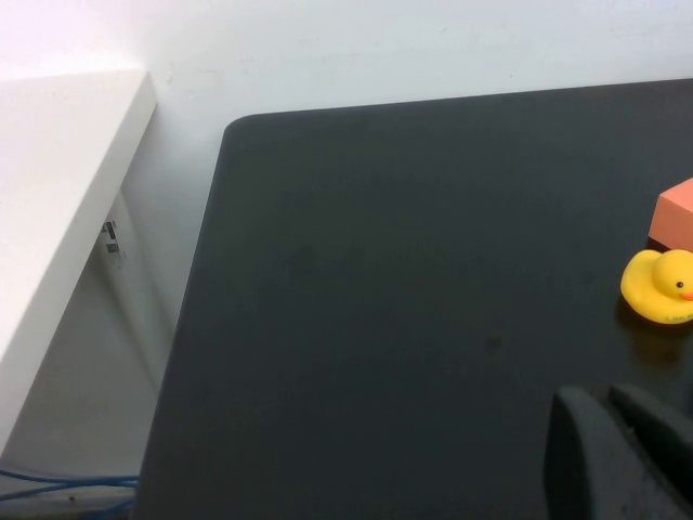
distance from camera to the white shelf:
0.510 metres
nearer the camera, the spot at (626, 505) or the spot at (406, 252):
the spot at (626, 505)
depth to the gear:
can't see any gear
